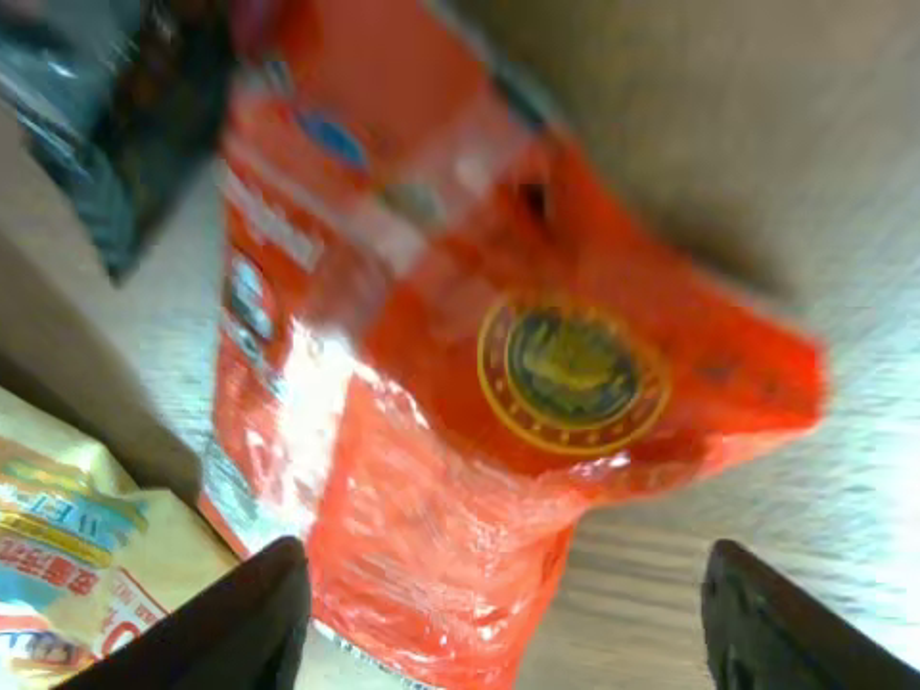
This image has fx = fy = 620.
Which way should the end effector shift to line up with the packet at [50, 556], left or right?
Answer: left
How far must I push the gripper forward so the fingertips line up with the packet at [50, 556], in inches?
Answer: 3
